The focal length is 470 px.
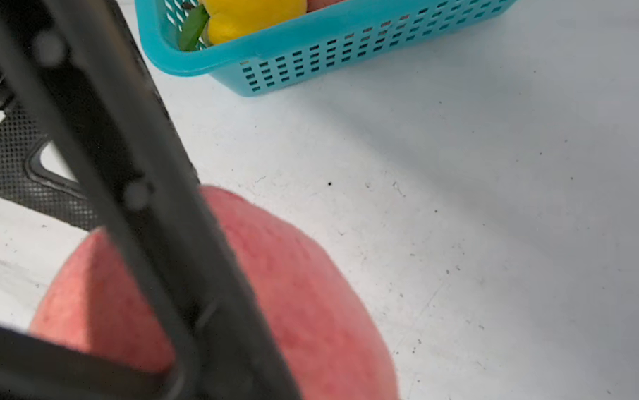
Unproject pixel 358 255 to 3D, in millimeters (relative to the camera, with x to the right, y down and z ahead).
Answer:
(20, 31, 316)

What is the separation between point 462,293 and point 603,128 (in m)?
0.123

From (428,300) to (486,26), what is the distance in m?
0.178

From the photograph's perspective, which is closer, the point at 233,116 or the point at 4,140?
the point at 4,140

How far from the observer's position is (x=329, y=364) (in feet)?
0.224

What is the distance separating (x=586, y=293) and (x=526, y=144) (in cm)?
8.4

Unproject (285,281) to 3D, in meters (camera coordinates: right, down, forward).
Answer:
(-0.006, 0.011, 0.070)

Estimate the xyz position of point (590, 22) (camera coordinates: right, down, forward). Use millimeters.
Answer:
(164, -107, 348)

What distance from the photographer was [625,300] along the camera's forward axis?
0.302 m

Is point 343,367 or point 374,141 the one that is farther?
point 374,141

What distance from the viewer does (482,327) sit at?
0.986 feet

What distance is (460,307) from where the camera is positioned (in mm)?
304

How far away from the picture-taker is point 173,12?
283 mm

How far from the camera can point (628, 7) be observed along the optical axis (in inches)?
13.70

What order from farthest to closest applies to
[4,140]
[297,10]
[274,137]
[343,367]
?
[274,137] > [297,10] > [4,140] > [343,367]

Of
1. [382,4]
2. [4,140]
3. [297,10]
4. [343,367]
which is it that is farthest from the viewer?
[297,10]

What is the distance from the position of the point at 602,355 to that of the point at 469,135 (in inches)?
5.03

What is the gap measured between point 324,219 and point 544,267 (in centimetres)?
12.1

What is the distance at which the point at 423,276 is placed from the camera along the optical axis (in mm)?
310

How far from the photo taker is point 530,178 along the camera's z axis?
32.3cm

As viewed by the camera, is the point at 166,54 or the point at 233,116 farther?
the point at 233,116

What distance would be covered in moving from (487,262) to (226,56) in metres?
0.187

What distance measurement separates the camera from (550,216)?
0.316 metres
